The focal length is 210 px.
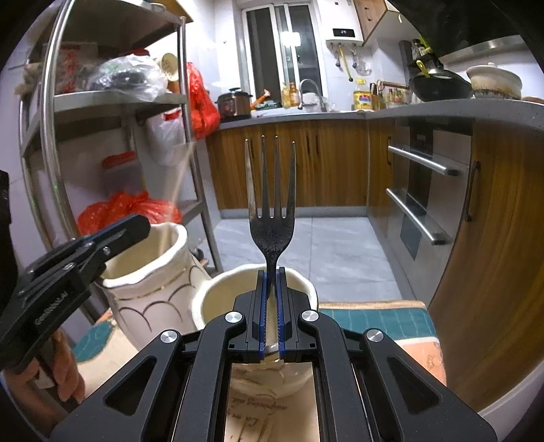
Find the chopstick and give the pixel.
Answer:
[180, 184]

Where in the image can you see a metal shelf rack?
(185, 136)

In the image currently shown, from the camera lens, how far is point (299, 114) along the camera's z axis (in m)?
1.266

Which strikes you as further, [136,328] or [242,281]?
[242,281]

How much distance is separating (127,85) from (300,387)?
655 mm

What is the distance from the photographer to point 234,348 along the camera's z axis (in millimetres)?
66

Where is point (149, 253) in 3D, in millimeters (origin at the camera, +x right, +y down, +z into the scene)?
(-107, 24, 159)

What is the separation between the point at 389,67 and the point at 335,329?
6.532 ft

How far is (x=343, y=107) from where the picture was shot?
5.268ft

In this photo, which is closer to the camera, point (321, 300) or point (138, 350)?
point (138, 350)

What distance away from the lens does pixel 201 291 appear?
13.3 centimetres

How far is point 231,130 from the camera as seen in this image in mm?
1399

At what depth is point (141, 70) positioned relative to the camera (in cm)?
35.3

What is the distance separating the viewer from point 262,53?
1.609 meters

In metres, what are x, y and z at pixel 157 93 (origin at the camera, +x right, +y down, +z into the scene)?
(-0.329, -0.375, 0.443)

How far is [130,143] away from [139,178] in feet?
0.757

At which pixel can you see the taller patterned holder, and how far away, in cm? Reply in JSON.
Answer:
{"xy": [160, 275], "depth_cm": 10.8}

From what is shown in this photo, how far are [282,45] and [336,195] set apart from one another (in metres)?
1.645

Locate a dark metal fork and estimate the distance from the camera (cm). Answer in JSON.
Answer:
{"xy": [272, 232], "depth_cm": 11.7}

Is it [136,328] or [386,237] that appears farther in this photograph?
[386,237]

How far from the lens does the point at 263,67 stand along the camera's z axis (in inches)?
66.34
